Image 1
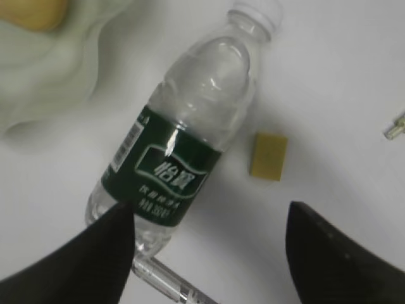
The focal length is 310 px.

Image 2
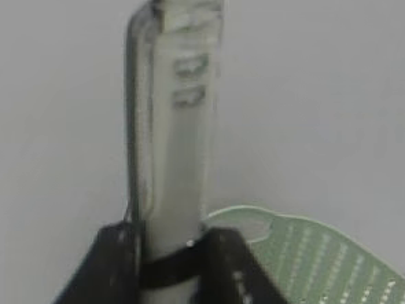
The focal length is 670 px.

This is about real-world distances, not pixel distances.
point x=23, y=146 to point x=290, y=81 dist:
16.0cm
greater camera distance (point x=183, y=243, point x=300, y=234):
point x=300, y=234
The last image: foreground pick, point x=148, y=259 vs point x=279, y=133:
point x=148, y=259
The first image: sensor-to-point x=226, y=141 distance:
20.0cm
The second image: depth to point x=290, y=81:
39.6cm
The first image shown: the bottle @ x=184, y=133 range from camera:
17.7cm
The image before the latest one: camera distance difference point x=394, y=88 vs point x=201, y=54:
4.4cm
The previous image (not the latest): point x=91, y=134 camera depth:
23.3cm
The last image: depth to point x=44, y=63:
30.5cm
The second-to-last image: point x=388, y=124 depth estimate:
22.8cm
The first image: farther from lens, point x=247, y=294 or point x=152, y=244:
point x=247, y=294
